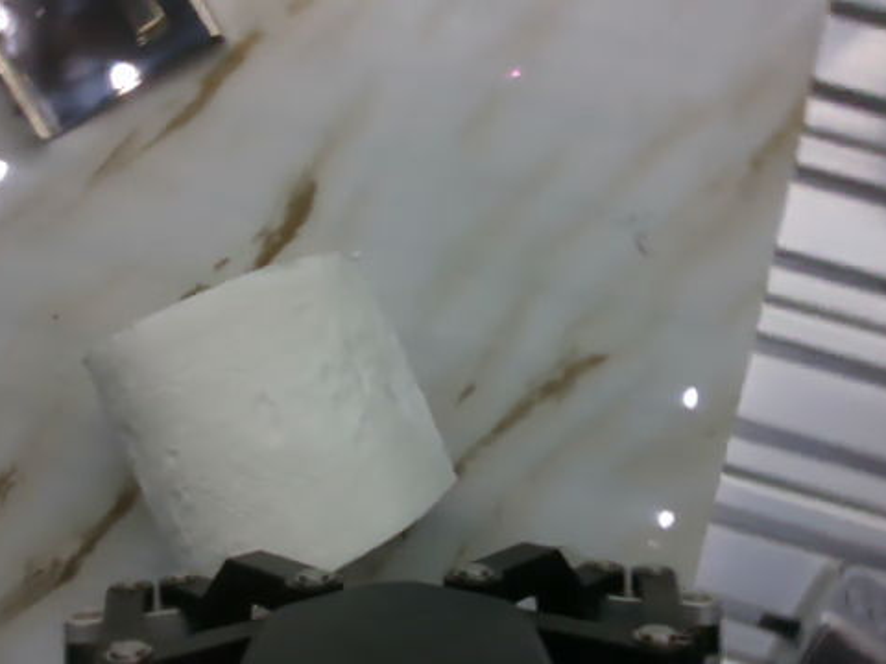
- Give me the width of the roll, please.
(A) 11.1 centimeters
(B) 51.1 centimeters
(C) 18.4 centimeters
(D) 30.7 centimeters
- A
